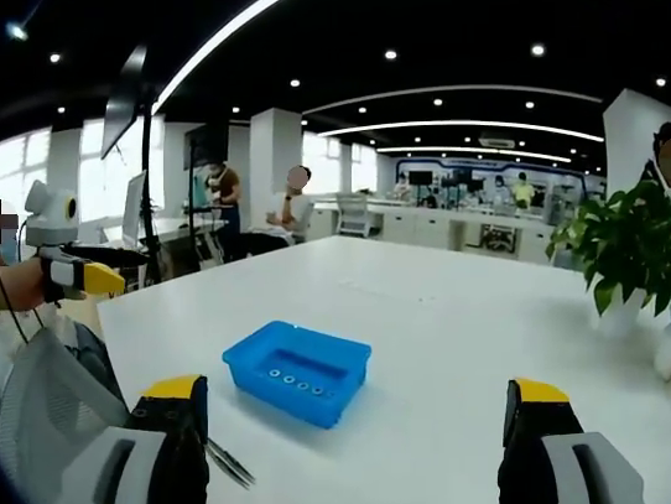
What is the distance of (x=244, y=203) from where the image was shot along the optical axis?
455.5cm

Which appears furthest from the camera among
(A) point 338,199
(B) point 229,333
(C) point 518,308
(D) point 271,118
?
(D) point 271,118

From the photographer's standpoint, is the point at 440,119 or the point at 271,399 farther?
the point at 440,119

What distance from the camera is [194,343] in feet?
1.331

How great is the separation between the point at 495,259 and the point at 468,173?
15.056 feet

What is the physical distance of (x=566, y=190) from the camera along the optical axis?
3621mm

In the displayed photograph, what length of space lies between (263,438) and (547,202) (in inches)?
133.46

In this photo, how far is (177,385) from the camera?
0.282 feet

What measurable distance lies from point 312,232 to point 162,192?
8.719ft

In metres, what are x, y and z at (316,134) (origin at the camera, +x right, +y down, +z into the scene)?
(-0.450, -2.556, 5.286)

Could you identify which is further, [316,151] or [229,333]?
[316,151]

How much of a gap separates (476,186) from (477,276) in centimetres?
482.4

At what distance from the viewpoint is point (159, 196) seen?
3.519m

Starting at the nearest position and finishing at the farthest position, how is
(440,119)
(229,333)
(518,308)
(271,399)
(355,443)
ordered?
(355,443) < (271,399) < (229,333) < (518,308) < (440,119)

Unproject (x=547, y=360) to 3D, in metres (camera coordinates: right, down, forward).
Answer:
(0.353, 0.185, 0.303)

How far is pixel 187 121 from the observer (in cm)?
364.9

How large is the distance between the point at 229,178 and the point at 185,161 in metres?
0.651

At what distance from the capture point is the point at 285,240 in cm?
228.7

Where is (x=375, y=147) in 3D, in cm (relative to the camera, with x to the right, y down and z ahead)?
(87.6, -234.3, 550.8)

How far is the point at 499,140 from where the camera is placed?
429.9cm

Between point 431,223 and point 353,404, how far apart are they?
2608 millimetres

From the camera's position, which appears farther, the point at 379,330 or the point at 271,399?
the point at 379,330

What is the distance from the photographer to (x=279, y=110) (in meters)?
3.656
